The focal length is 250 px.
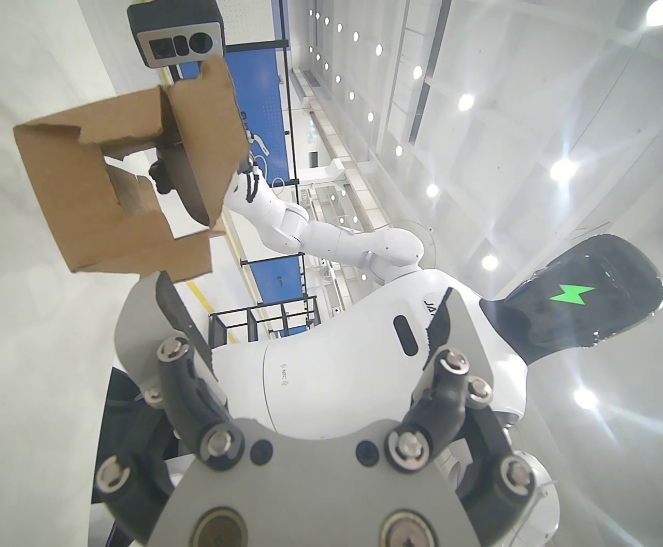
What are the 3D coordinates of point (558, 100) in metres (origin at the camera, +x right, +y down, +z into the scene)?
(3.162, -2.324, 2.920)

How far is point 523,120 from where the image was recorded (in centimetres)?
336.5

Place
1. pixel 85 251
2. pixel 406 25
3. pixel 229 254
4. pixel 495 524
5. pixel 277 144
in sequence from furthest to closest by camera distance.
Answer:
1. pixel 406 25
2. pixel 229 254
3. pixel 277 144
4. pixel 85 251
5. pixel 495 524

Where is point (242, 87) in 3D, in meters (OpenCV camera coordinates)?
(-0.743, -1.910, 2.405)

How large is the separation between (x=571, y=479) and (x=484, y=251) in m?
3.59

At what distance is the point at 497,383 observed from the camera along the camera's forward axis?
1.143ft

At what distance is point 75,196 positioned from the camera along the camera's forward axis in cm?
12.1

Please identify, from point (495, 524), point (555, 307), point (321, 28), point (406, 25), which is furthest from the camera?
point (321, 28)

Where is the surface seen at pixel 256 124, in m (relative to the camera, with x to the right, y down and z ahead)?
(-0.662, -1.693, 2.682)

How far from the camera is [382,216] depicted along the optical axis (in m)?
6.07

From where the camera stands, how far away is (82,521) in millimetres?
233

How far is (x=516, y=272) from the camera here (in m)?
3.84

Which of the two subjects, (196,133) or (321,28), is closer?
(196,133)

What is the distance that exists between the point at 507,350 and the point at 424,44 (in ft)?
19.94

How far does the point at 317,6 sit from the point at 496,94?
5192mm

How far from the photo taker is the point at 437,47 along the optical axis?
4191 mm

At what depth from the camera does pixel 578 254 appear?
0.40 meters

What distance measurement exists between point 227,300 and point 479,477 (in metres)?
3.30

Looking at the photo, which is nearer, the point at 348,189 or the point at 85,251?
the point at 85,251

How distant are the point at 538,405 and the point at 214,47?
16.962 ft

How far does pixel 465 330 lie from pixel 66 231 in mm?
199

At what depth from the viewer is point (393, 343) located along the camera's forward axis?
40.5cm
